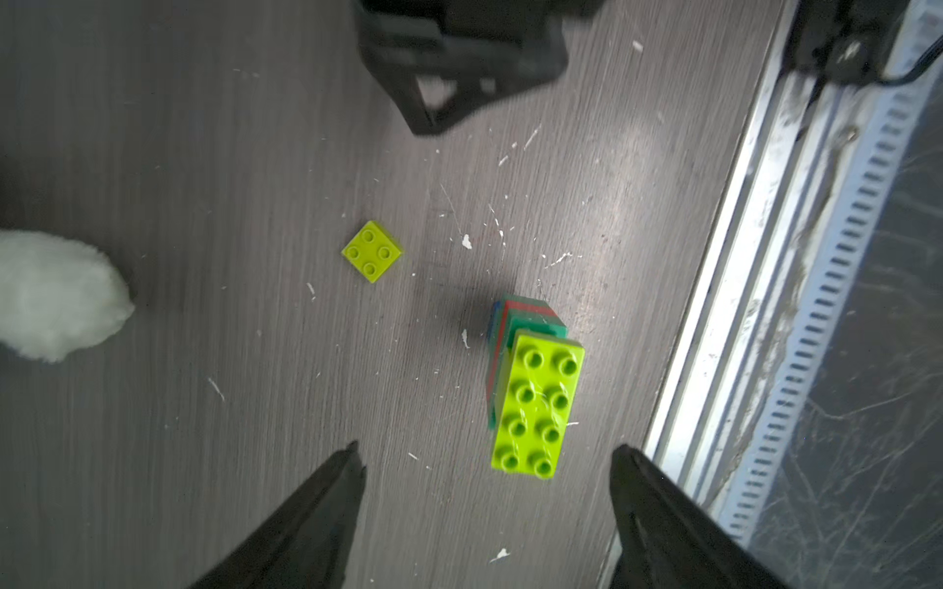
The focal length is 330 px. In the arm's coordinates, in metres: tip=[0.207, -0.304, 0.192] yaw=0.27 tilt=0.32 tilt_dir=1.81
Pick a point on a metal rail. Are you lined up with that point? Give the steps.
Metal rail: at (714, 306)
Going straight down, the gripper lands at: (478, 316)
Gap right in the image: about 0.198 m
Gap up in the image: about 0.005 m
Image right, in the arm's axes = (cos(yaw), sin(yaw)) = (cos(0.27), sin(0.27)) = (0.964, 0.267)
Image up, in the arm's axes = (-sin(yaw), cos(yaw)) = (-0.267, 0.964)
Move = gap right * image right + gap up * image up = 0.198 * (0.964, 0.267) + 0.005 * (-0.267, 0.964) = (0.190, 0.058) m
Goal = tip + move = (0.207, -0.304) + (0.190, 0.058) = (0.397, -0.246) m
Distance to move = sqrt(0.190^2 + 0.058^2) = 0.199 m
Lined up (within 0.02 m)? 0.199 >= 0.02, so no
